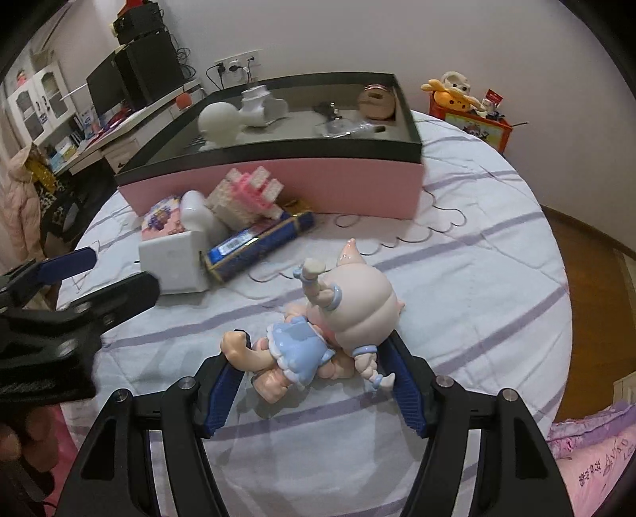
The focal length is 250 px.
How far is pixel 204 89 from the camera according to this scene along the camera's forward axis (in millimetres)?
942

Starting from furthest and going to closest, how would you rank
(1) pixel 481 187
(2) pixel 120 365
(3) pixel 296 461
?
1. (1) pixel 481 187
2. (2) pixel 120 365
3. (3) pixel 296 461

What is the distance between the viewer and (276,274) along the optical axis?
15.2cm

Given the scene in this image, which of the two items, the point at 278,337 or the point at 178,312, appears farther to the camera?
the point at 178,312

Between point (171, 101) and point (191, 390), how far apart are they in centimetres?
127.3

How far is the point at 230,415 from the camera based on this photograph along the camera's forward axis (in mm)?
105

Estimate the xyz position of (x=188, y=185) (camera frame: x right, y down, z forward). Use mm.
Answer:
(-102, -71, 173)

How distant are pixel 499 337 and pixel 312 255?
0.417ft

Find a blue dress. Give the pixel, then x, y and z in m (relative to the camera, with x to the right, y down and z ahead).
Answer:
(295,343), at (-0.007, 0.029, 0.096)

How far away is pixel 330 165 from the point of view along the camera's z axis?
0.140 metres

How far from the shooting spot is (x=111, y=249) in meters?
0.197

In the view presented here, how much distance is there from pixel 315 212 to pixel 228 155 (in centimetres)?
7.6

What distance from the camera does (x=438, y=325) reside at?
0.386ft

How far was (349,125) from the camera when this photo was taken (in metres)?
0.201

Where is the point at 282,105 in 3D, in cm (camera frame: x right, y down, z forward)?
(-4.3, -22.7, 27.6)

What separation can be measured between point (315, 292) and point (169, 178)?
16.9 centimetres

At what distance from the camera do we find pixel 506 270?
0.127 m
